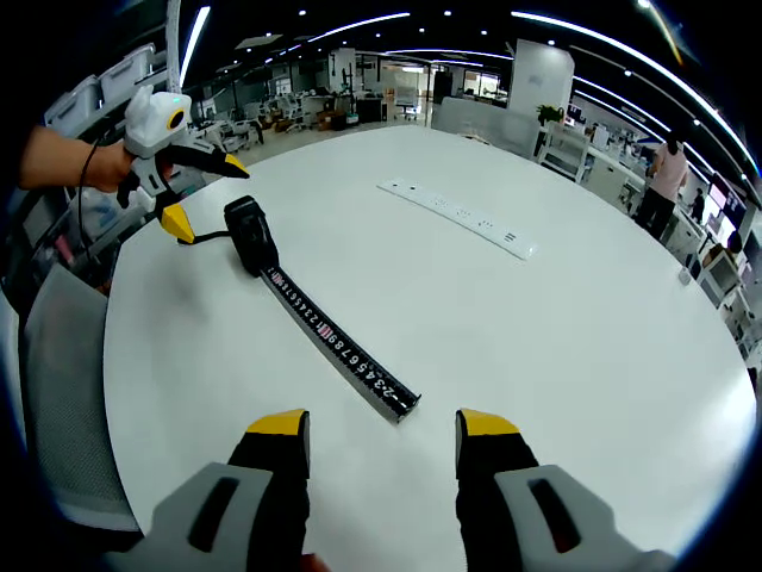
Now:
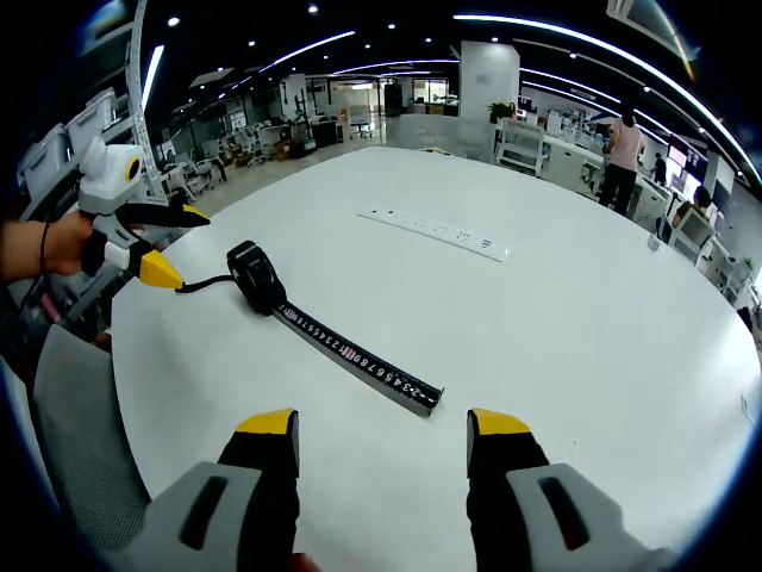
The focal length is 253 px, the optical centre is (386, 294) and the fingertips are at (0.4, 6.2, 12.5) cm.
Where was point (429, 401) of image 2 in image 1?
[401, 406]
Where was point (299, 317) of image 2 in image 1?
[285, 283]
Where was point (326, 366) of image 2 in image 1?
[301, 341]
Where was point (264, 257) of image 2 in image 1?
[260, 215]
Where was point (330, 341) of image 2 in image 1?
[309, 314]
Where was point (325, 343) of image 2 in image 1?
[304, 316]
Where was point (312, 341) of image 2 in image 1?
[292, 311]
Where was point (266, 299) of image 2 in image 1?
[255, 259]
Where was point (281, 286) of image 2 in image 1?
[274, 248]
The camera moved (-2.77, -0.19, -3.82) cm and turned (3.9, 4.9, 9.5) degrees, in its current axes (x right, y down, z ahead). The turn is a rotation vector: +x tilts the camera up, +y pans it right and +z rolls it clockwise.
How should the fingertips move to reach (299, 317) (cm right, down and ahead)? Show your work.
In image 1: (285, 283)
Lens distortion: small
With the camera's turn undone = (285, 283) rotated by (-3.9, -4.9, -9.5) degrees = (260, 319)
Disparity in x = 260 - 299 = -39 px
Pixels from centre = 260 - 386 = -126 px
Depth = (focal length * move right - pixels from centre * move ahead) / disparity = (253 * (-2.77) - (-126) * (-3.82)) / (-39) = (-700.81 - 481.32) / (-39) = -1182.13 / (-39) = 30.3 cm
Right of the camera ~ -10.9 cm
Down from the camera ~ 2.9 cm
Offset = (right, down, depth) - fingertips = (-10.9, 2.9, 30.3) - (0.4, 6.2, 12.5) = (-11.3, -3.3, 17.8) cm
Between the fingers? no
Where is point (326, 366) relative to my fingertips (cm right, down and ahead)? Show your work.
In image 1: (301, 341)
Lens distortion: small
With the camera's turn undone = (301, 341) rotated by (-3.9, -4.9, -9.5) degrees = (285, 377)
Disparity in x = 285 - 326 = -41 px
Pixels from centre = 285 - 386 = -101 px
Depth = (focal length * move right - pixels from centre * move ahead) / disparity = (253 * (-2.77) - (-101) * (-3.82)) / (-41) = (-700.81 - 385.82) / (-41) = -1086.63 / (-41) = 26.5 cm
Right of the camera ~ -6.5 cm
Down from the camera ~ 7.9 cm
Offset = (right, down, depth) - fingertips = (-6.5, 7.9, 26.5) - (0.4, 6.2, 12.5) = (-6.9, 1.7, 14.0) cm
Between the fingers? no
